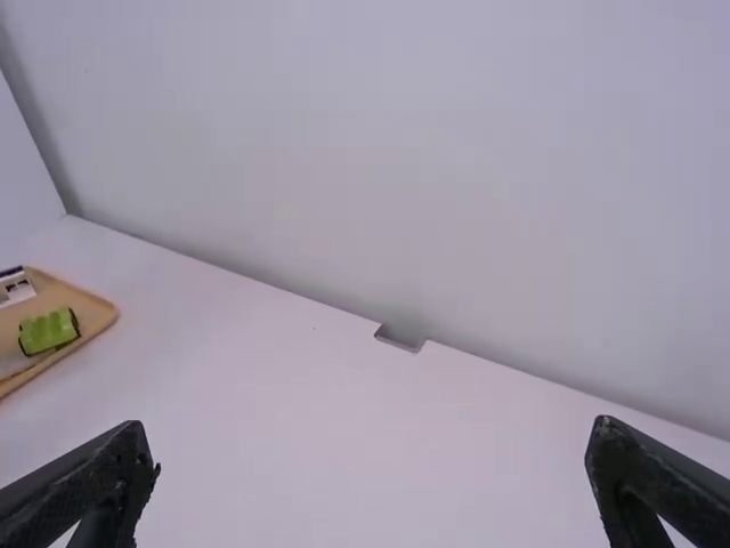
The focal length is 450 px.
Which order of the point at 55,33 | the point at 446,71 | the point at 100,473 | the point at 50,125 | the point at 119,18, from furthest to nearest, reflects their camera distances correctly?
the point at 50,125
the point at 55,33
the point at 119,18
the point at 446,71
the point at 100,473

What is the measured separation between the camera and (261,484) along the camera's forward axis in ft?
1.39

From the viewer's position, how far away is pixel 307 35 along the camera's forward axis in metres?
0.47

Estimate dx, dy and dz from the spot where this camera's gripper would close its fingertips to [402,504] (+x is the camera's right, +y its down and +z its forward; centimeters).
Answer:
(3.2, 17.1, 31.3)

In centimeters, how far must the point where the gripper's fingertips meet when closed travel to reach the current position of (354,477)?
36.9

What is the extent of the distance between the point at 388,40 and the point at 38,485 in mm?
452

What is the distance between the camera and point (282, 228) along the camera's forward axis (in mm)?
642

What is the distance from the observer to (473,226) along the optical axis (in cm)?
49.4

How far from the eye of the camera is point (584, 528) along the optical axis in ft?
1.27

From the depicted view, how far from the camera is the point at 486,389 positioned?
51.8 cm

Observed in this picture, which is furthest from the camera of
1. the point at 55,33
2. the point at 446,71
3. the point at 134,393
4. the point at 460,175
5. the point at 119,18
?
the point at 55,33

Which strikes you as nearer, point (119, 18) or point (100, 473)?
point (100, 473)

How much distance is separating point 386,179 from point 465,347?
245 mm

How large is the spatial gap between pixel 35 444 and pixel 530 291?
555 mm

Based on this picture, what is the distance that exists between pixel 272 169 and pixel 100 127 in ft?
1.13

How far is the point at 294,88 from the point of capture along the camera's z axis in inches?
20.00

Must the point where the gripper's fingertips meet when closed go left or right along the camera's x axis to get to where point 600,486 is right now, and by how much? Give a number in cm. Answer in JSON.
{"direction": "right", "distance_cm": 4.6}

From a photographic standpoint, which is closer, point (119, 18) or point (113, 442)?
point (113, 442)

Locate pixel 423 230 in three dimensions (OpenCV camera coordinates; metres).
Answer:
(0.067, -0.058, 0.528)

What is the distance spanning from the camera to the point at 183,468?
43.8 centimetres

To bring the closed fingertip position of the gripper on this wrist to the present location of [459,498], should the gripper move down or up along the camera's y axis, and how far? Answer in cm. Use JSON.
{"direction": "down", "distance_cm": 16.8}

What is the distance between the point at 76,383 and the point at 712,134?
686 mm

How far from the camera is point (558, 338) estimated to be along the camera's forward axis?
1.697ft

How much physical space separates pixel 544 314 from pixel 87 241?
2.529 feet

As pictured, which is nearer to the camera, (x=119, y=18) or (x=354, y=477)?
(x=354, y=477)

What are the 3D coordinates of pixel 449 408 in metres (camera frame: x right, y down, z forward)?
(0.093, 0.143, 0.496)

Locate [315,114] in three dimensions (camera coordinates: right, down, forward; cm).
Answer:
(-5.9, -18.9, 51.4)
